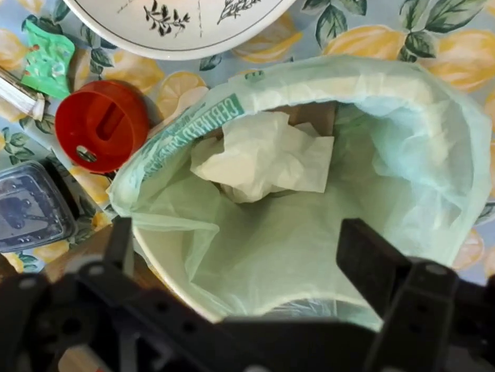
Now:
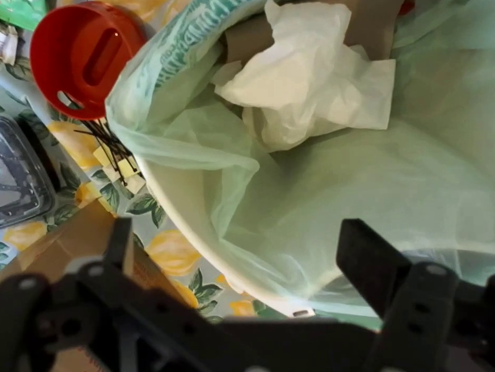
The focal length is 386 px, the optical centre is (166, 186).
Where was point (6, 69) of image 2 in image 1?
[35, 124]
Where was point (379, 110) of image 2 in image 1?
[318, 178]
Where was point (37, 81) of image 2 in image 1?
[60, 141]
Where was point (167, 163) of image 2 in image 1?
[152, 228]
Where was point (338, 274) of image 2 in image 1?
[267, 309]
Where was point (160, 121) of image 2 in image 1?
[148, 198]
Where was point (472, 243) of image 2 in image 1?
[344, 297]
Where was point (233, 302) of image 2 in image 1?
hidden
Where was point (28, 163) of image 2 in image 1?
[53, 199]
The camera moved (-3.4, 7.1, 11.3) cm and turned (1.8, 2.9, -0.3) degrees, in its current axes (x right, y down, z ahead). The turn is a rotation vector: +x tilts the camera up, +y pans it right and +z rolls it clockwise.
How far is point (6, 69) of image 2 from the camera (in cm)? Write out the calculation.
Same point in image 1: (35, 124)
Lens distortion: small
Without the rotation = (35, 124) rotated by (-1.8, -2.9, 0.3) degrees = (14, 135)
Disparity in y = 135 - 69 = 66 px
Pixels from centre = 135 - 186 = -51 px
Depth = (focal length × move down - pixels from centre × move ahead) / disparity = (386 × 7.1 - (-51) × 11.3) / 66 = (2740.6 - (-576.3)) / 66 = 3316.9 / 66 = 50.3 cm
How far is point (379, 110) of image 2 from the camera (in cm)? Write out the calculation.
Same point in image 1: (318, 178)
Lens distortion: small
Without the rotation = (318, 178) rotated by (-1.8, -2.9, 0.3) degrees = (296, 191)
Disparity in x = 296 - 379 = -83 px
Pixels from centre = 296 - 166 = 130 px
Depth = (focal length × move right - pixels from centre × move ahead) / disparity = (386 × (-3.4) - 130 × 11.3) / (-83) = (-1312.4 - 1469) / (-83) = -2781.4 / (-83) = 33.5 cm
